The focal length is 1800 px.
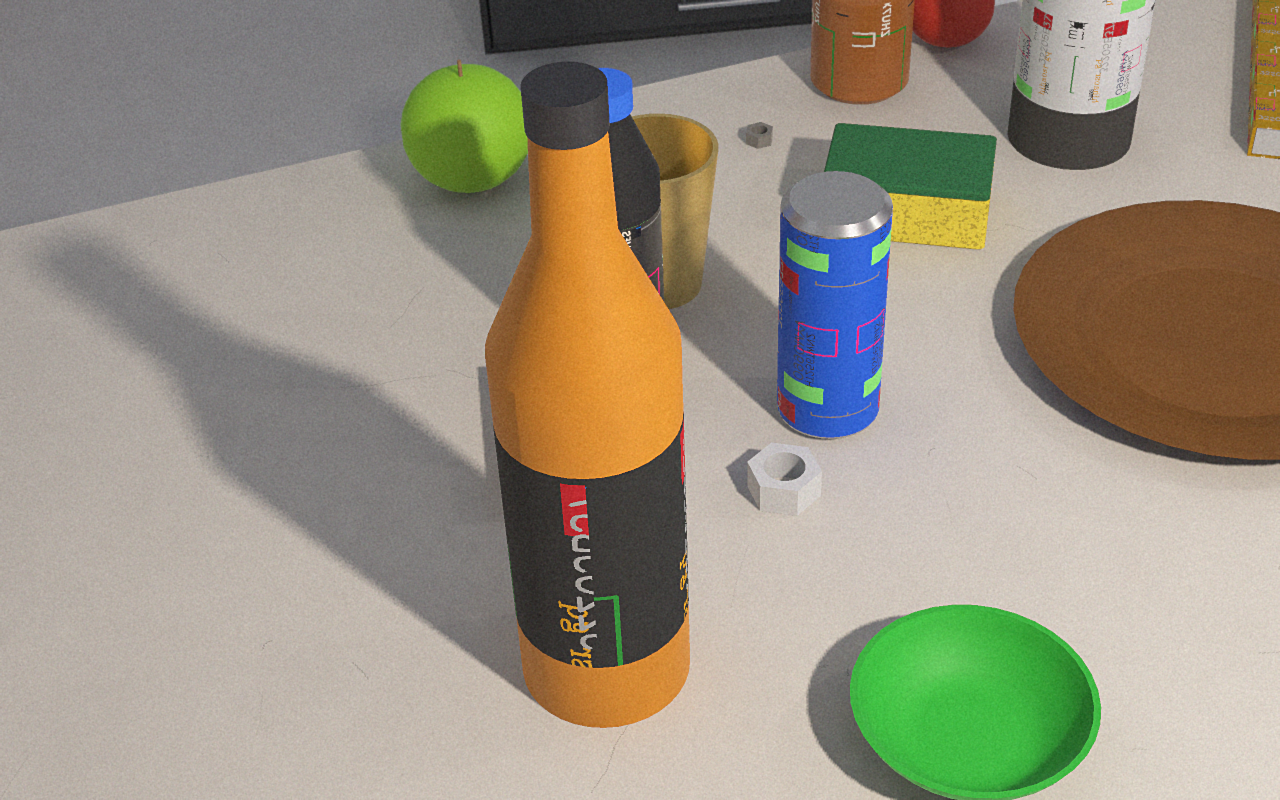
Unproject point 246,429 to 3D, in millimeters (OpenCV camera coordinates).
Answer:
(-207, 15, 945)

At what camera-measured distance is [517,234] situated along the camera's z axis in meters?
1.07

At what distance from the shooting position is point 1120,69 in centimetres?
105.5

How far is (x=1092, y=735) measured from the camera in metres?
0.74

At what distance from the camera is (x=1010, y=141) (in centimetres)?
112.2

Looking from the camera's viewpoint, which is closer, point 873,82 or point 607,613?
point 607,613

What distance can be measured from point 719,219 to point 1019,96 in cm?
20.0

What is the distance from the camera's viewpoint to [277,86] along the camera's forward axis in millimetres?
2991

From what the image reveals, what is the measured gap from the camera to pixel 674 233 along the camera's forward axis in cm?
96.8

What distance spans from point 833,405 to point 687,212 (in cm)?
13.9

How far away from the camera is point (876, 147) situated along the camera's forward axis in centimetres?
105.2

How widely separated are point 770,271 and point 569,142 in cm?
42.7

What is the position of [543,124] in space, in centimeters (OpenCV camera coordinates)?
(-3.3, -9.4, 61.3)

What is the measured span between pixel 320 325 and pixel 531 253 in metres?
0.38

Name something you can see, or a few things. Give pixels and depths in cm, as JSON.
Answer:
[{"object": "bowl", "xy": [975, 702], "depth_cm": 78.5}, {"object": "nut", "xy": [784, 491], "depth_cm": 87.2}]

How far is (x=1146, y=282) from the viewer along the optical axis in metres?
1.00

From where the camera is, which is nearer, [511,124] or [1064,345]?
[1064,345]

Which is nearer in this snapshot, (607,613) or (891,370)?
(607,613)
